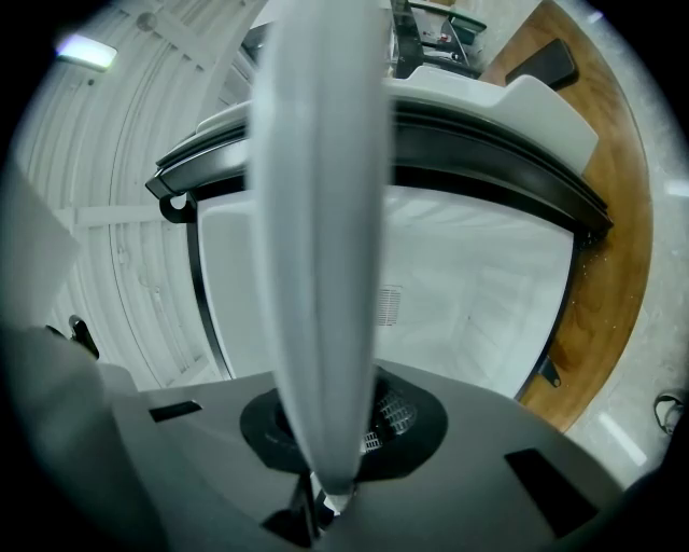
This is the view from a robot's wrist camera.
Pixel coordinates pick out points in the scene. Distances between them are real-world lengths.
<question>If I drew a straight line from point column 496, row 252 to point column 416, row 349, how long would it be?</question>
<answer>Approx. 11.0 inches</answer>
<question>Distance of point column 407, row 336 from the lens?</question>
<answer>Approx. 14.0 inches</answer>
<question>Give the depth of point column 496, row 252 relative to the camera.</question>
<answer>Approx. 8.7 inches</answer>
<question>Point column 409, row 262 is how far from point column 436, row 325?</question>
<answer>Approx. 6.5 inches</answer>
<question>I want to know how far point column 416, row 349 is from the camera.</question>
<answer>Approx. 14.3 inches</answer>
